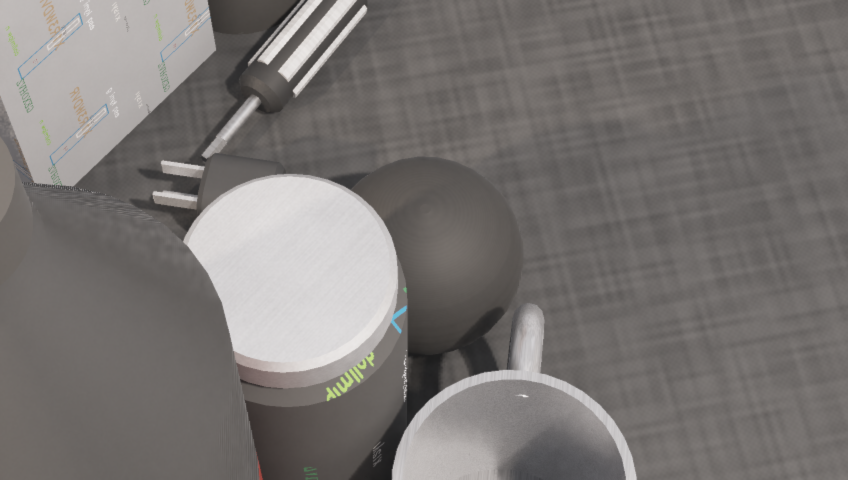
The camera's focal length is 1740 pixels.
Range to the jar at (311, 324)?
=> 46.2 centimeters from the camera.
Between the mug at (514, 424) and the screwdriver at (290, 59), which is at greater depth?
=> Farther: the screwdriver
the ball at (447, 248) or pixel (321, 32) nearer to camera
=> the ball at (447, 248)
Along the viewing direction, how far away is pixel (233, 176)?
=> Estimated at 61.1 centimeters.
How far does pixel (249, 345) lie from the point of view of this shot?
=> The camera is 45.9 centimeters from pixel (249, 345).
